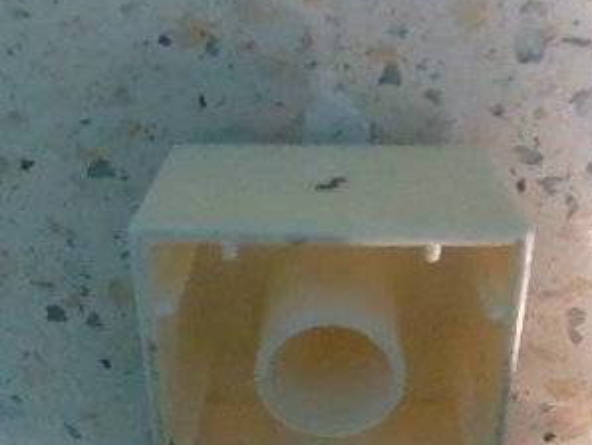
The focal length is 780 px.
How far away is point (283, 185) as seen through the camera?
0.231ft

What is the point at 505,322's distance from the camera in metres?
0.07

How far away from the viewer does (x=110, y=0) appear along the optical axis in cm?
7.6

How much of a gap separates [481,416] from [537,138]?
0.03 meters

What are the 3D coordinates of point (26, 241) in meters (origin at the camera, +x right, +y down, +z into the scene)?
(-0.030, 0.002, 0.088)

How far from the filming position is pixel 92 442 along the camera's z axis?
0.10 meters

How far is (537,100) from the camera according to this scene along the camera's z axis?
78 millimetres

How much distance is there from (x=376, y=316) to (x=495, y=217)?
1.3 centimetres

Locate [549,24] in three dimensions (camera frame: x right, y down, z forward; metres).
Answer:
(0.025, -0.019, 0.075)

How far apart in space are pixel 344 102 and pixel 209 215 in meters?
0.02

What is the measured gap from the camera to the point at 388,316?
0.221ft

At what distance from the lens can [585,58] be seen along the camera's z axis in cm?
7.6

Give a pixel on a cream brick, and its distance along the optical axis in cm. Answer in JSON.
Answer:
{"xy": [328, 332], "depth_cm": 7.2}

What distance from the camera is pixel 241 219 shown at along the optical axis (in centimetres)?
6.4

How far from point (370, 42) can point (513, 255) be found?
0.088 feet
